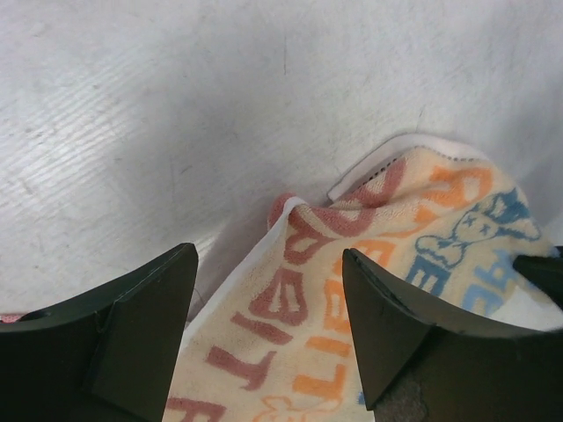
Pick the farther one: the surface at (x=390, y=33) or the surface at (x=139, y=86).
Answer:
surface at (x=390, y=33)
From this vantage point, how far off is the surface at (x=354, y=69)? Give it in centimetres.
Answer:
20.1
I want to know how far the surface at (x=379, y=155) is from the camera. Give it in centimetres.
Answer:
22.2
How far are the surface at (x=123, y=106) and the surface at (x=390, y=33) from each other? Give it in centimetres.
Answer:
15.5
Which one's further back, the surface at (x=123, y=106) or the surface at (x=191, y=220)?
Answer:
surface at (x=191, y=220)
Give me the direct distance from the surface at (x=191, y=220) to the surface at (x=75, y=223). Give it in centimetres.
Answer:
5.8
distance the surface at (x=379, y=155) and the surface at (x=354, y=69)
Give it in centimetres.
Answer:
5.5
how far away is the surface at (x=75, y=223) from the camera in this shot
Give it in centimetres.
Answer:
17.6
